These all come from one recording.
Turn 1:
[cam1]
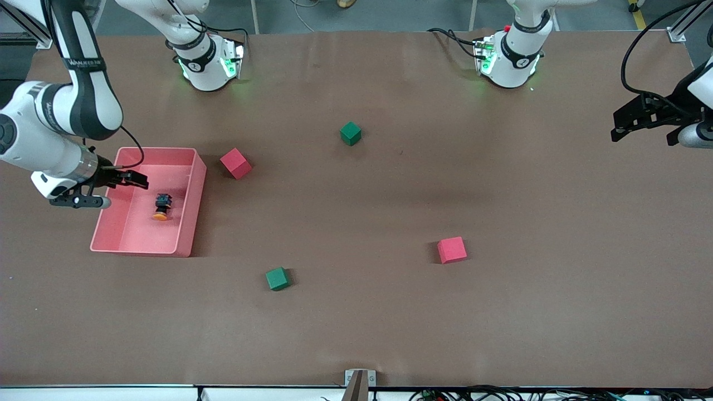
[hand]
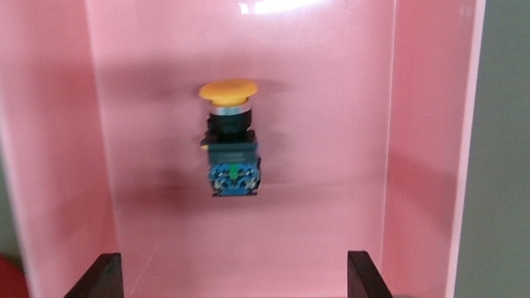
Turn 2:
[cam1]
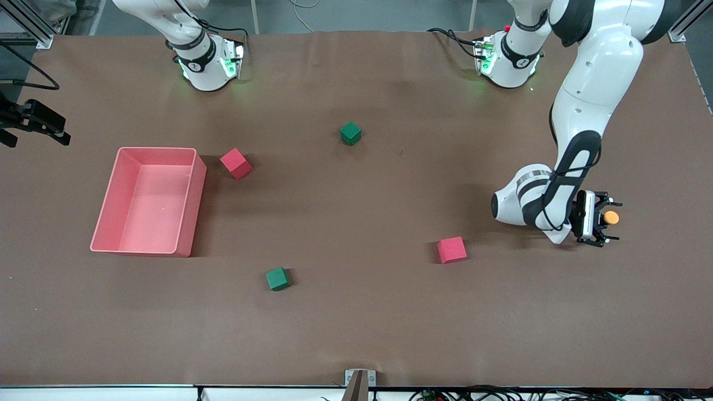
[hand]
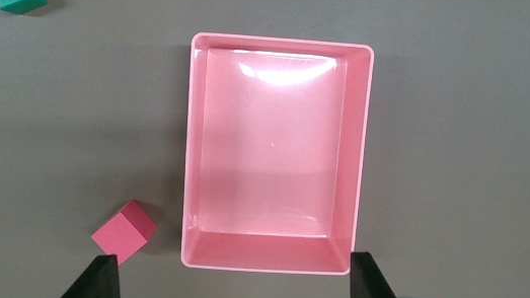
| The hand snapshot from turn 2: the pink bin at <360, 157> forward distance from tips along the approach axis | 37.3 centimeters. |
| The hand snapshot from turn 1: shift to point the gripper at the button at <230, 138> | Left 0.9 centimeters, up 3.3 centimeters. |
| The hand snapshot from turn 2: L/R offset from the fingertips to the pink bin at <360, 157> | Right 15.1 centimeters. |
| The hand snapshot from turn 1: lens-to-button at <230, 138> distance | 26.9 centimeters. |
